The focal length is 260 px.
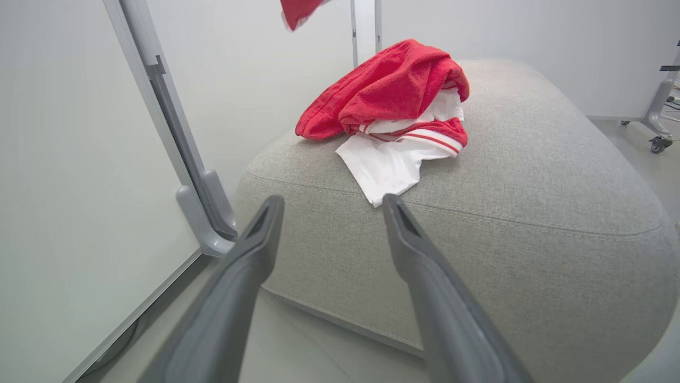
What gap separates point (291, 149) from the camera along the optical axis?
16.28 inches

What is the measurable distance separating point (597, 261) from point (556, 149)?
139 mm

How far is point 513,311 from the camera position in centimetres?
25.9

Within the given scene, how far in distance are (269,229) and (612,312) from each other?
1.041 ft

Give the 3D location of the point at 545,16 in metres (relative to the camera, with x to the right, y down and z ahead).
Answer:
(0.811, -0.657, 0.990)

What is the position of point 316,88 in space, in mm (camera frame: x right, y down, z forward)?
(-100, -402, 1107)

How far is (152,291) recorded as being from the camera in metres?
0.540

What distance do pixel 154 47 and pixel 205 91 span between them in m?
0.135

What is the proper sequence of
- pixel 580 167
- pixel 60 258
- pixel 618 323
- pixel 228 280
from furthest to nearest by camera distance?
1. pixel 60 258
2. pixel 580 167
3. pixel 618 323
4. pixel 228 280

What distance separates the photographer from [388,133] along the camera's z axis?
356 millimetres

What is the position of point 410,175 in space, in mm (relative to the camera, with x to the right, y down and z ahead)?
(82, -8, 302)

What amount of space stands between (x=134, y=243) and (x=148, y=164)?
0.517 feet

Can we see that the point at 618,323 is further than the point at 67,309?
No

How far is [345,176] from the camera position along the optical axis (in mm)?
335

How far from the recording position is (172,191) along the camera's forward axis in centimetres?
56.4

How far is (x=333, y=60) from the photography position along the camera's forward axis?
4.031 ft

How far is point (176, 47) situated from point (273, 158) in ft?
1.176

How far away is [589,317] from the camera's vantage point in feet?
0.751

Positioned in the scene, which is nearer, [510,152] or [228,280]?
[228,280]

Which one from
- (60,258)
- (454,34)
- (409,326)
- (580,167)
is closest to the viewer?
(580,167)

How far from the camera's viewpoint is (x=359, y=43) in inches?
55.77

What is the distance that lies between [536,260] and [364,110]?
0.798 ft
